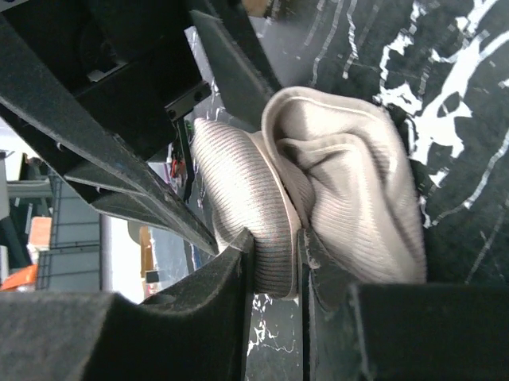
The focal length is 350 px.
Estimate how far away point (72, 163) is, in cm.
15.7
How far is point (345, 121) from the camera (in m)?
0.134
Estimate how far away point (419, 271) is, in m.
0.112
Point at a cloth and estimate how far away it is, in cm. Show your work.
Pixel: (316, 172)
Opposite edges: (213, 210), (411, 175)
Span in the image = sqrt((411 - 213)^2 + (210 - 175)^2) = 201 px
Real span ≈ 7.9 cm
Distance from the camera = focal length * real span / span in the image = 350 * 7.9 / 201 = 13.8 cm
